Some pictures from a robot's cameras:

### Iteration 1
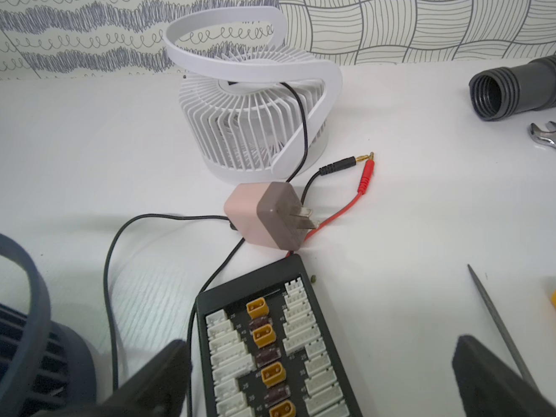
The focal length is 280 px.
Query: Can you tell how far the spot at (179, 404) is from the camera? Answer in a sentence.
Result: The photo places the spot at (179, 404) at a depth of 9.8cm.
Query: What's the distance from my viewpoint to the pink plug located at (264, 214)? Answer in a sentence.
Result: The pink plug located at (264, 214) has a depth from the camera of 17.5cm.
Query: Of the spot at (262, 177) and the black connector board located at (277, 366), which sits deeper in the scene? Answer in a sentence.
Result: Checking the spot at (262, 177) against the black connector board located at (277, 366), the farther from the camera turns out to be the spot at (262, 177).

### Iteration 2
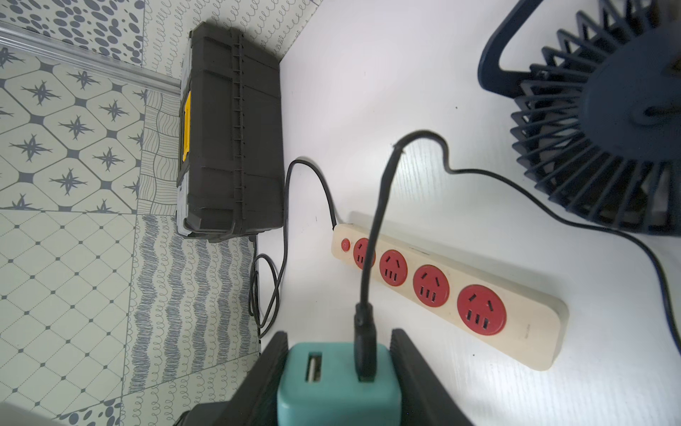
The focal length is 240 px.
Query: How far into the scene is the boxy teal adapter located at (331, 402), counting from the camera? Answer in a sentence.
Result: The camera is separated from the boxy teal adapter located at (331, 402) by 6.8cm.
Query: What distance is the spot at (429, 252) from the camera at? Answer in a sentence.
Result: Along the camera's viewing axis, the spot at (429, 252) is 26.1cm out.
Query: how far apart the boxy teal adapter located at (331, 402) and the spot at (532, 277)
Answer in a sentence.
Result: Measured in 3D, the distance from the boxy teal adapter located at (331, 402) to the spot at (532, 277) is 20.8cm.

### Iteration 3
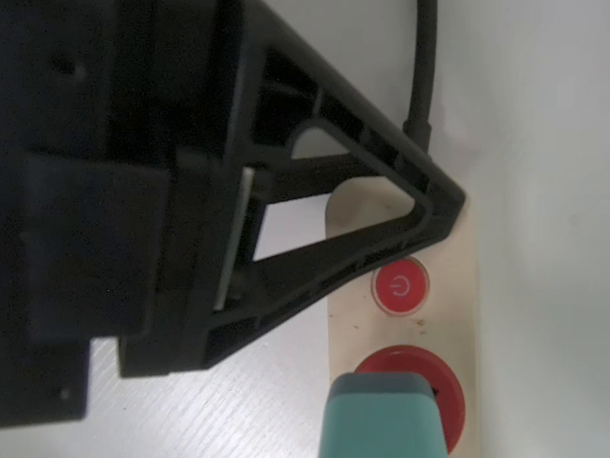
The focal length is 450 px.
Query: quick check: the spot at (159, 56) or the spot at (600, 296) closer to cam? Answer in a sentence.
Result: Between the spot at (159, 56) and the spot at (600, 296), the one more in the foreground is the spot at (159, 56).
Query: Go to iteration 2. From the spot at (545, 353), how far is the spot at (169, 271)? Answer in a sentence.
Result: The real-world distance between the spot at (545, 353) and the spot at (169, 271) is approximately 69.7cm.
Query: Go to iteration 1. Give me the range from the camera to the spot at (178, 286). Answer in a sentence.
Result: Relative to the camera, the spot at (178, 286) sits at a depth of 21.2cm.
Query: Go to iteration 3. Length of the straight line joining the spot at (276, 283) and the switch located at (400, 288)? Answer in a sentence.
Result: The vector from the spot at (276, 283) to the switch located at (400, 288) has a length of 4.5cm.
